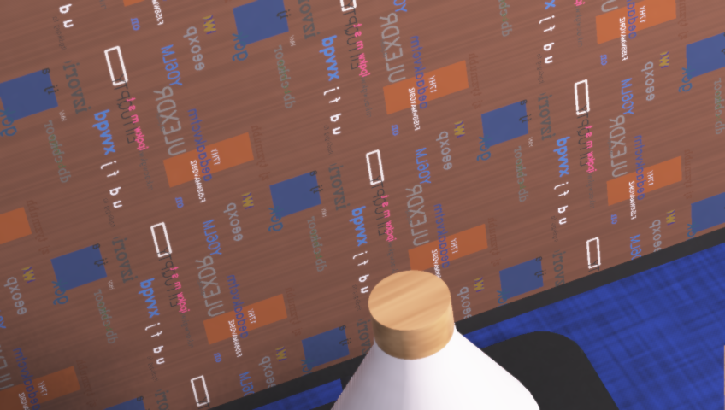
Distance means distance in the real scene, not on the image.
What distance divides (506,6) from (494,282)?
0.519ft

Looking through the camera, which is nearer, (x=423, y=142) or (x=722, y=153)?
(x=423, y=142)

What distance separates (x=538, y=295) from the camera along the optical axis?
1.072 metres

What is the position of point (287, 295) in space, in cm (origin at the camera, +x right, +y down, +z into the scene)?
(-3.3, 4.0, 101.4)

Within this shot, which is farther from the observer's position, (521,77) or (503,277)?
(503,277)

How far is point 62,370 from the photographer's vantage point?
99.5cm

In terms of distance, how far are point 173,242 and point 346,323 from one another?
107 mm

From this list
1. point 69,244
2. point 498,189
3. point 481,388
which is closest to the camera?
point 481,388

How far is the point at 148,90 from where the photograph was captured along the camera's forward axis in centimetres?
91.3

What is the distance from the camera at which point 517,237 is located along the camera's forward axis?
104.2 cm

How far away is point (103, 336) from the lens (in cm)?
99.1

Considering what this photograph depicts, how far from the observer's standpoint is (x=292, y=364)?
1.043m

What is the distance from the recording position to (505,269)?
3.452ft

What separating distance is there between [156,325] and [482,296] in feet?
0.519

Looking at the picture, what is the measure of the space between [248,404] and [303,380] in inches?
1.10

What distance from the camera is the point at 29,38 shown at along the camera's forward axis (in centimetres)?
87.7

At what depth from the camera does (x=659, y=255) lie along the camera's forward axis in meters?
1.084

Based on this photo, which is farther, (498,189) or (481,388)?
(498,189)

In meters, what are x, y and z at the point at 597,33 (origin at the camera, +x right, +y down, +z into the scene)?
(0.101, -0.073, 0.978)

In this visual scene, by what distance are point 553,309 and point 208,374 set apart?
0.277 meters

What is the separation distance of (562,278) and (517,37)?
153 mm

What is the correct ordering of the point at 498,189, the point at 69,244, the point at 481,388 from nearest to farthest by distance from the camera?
the point at 481,388 < the point at 69,244 < the point at 498,189

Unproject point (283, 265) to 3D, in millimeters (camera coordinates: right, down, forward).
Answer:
(-35, 26, 1001)
